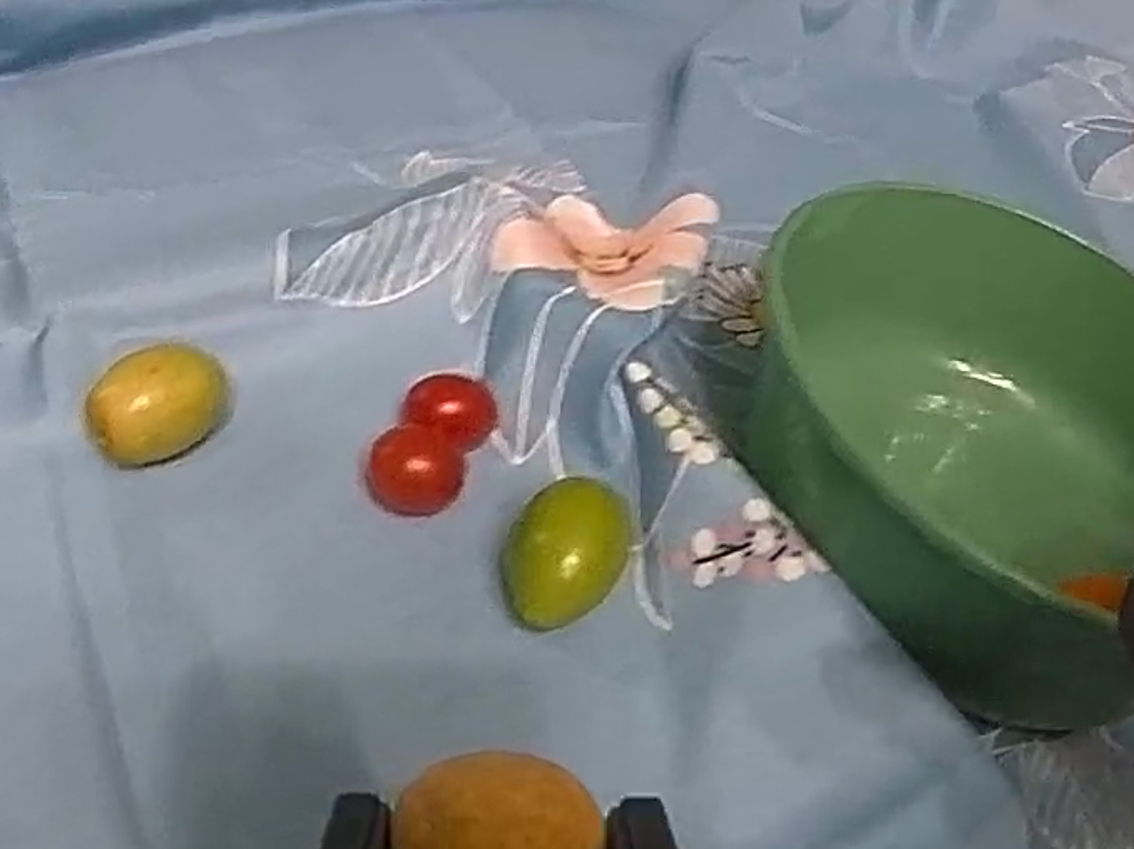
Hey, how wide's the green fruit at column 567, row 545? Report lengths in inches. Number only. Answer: 1.3
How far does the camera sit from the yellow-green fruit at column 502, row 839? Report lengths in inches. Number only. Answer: 4.2
